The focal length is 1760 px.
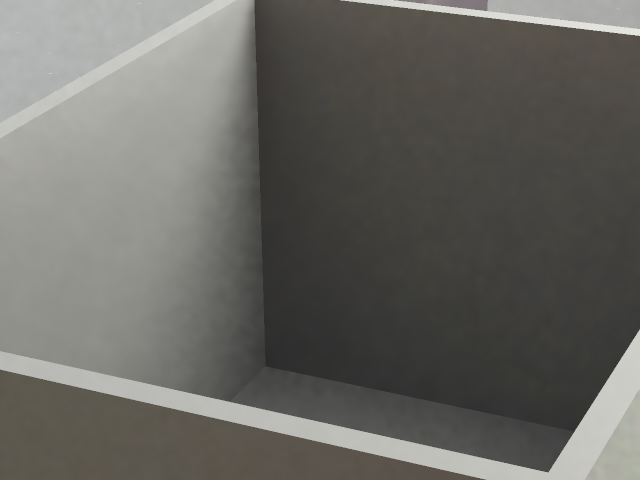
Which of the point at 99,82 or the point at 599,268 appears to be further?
the point at 599,268

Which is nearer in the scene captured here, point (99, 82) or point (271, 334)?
point (99, 82)

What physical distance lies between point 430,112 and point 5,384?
0.39 metres

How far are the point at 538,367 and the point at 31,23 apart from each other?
3.00 metres

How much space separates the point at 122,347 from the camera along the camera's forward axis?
83.0 centimetres

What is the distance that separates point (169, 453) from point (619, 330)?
16.34 inches

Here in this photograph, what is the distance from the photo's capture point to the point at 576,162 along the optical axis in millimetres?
856

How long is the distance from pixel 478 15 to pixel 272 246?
0.18m

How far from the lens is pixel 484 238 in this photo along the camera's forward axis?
2.934 feet

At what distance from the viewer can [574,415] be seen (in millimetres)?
912

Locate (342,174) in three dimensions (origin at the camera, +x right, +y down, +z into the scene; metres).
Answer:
(0.012, -0.034, 0.915)

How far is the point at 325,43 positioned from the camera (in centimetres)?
89.0

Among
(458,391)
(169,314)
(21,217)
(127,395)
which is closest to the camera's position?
(127,395)

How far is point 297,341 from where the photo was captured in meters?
0.97

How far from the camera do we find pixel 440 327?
3.038 ft

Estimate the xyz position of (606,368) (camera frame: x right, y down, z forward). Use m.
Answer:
(0.145, 0.065, 0.893)

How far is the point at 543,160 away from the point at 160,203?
18.8cm

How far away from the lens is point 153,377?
0.86 meters

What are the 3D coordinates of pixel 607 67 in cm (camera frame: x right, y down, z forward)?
(13.5, -8.1, 83.1)

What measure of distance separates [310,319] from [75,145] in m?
0.24

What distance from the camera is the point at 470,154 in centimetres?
87.9

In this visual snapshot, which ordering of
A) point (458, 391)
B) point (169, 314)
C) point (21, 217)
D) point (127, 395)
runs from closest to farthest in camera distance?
point (127, 395) → point (21, 217) → point (169, 314) → point (458, 391)
